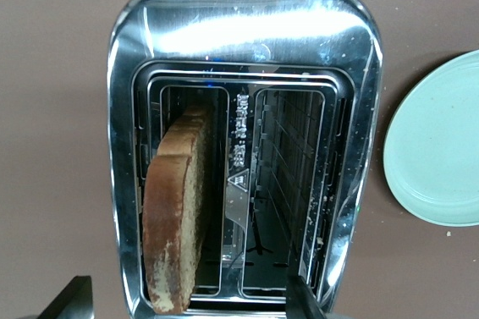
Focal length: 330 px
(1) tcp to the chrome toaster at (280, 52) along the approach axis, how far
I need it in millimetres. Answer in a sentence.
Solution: The remaining forward travel before the fingers are even with the chrome toaster at (280, 52) is 12 mm.
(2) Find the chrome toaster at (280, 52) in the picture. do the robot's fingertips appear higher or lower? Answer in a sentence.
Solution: The robot's fingertips are lower in the picture.
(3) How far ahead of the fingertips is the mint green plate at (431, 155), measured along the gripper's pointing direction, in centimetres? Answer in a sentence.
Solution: Ignoring sideways offset, the mint green plate at (431, 155) is ahead of the fingertips along the gripper's pointing direction by 20.9 cm.
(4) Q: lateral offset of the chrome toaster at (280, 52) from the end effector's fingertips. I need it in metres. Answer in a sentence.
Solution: The lateral move that lines the hand up with the chrome toaster at (280, 52) is 0.046 m to the right.
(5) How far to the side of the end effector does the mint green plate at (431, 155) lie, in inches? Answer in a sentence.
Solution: The left/right gap between the gripper fingers and the mint green plate at (431, 155) measures 10.2 in to the right.
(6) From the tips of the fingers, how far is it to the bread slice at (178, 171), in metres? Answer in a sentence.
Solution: The Euclidean distance from the gripper fingertips to the bread slice at (178, 171) is 0.056 m.
